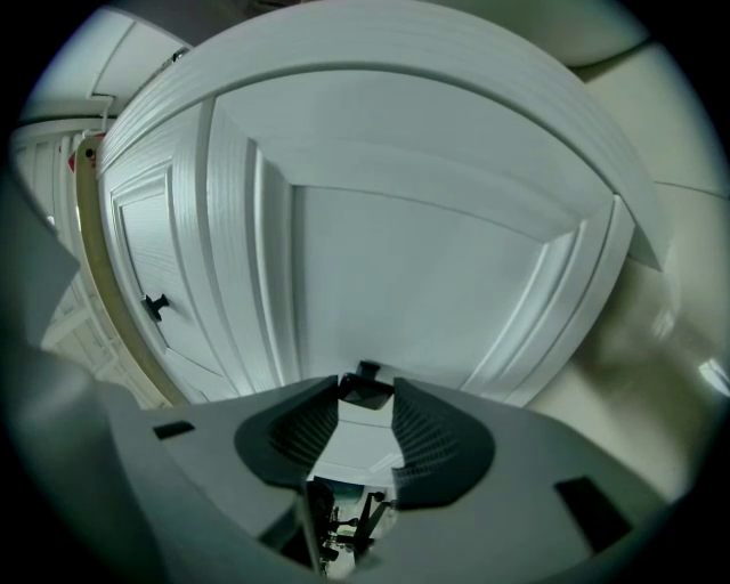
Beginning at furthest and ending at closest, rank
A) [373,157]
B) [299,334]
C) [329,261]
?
[299,334] → [329,261] → [373,157]

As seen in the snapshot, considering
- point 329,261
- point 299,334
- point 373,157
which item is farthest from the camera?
point 299,334

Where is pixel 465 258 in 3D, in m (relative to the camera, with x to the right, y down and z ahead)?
(0.044, -0.013, 0.070)

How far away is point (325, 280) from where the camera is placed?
8.2 centimetres

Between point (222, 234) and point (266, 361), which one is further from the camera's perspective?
point (266, 361)

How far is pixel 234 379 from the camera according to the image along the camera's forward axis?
134 millimetres

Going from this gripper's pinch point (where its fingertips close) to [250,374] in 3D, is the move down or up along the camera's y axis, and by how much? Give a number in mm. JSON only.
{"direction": "down", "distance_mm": 21}

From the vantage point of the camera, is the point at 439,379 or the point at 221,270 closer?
the point at 221,270

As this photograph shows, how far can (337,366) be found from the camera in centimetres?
12.0

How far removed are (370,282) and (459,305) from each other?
0.152 ft

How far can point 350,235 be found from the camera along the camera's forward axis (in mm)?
72

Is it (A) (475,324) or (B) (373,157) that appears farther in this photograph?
(A) (475,324)

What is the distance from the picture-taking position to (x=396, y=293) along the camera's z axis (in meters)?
0.08

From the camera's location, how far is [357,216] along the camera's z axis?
0.07m

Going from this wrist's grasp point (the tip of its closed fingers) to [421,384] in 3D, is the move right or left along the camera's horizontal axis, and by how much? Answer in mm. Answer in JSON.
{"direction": "right", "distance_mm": 39}

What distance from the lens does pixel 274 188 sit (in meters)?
0.06

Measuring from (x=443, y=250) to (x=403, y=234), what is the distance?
0.062ft

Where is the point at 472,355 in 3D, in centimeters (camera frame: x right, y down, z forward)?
(6.6, 4.2, 9.4)

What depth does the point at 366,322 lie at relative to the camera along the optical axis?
9.0 cm

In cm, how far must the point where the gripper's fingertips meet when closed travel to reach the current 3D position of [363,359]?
1.2

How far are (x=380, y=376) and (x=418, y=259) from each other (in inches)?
3.63

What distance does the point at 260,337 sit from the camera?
0.10 metres

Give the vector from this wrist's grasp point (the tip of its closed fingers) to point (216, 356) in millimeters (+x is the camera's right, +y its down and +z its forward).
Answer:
(-131, 9, 16)

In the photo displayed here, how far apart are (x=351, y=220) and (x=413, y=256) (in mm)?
30

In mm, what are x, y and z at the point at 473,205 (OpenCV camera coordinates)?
(43, -33, 58)

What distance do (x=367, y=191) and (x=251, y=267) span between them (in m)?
0.07
